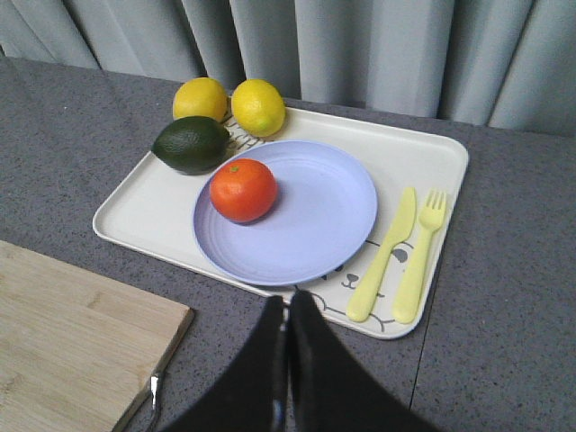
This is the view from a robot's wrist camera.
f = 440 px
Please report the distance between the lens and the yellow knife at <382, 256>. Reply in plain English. The yellow knife at <382, 256> lies at roughly 0.444 meters from the camera.
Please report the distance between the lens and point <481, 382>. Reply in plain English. Point <481, 382> lies at roughly 0.366 meters from the camera.
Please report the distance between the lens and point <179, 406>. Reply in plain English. Point <179, 406> lies at roughly 0.383 meters from the camera.
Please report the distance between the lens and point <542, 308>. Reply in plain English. Point <542, 308> lies at roughly 0.400 meters from the camera.
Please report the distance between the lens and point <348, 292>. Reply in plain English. Point <348, 292> lies at roughly 0.428 meters from the camera.
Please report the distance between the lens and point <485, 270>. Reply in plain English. Point <485, 270> lies at roughly 0.430 meters from the camera.
